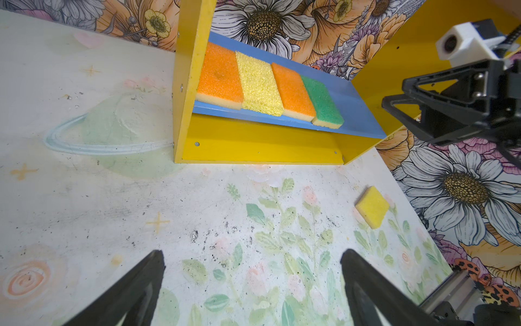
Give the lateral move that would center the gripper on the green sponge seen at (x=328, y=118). Right by 14.7 centimetres
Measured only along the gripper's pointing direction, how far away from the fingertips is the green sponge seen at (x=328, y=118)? 28.2 centimetres
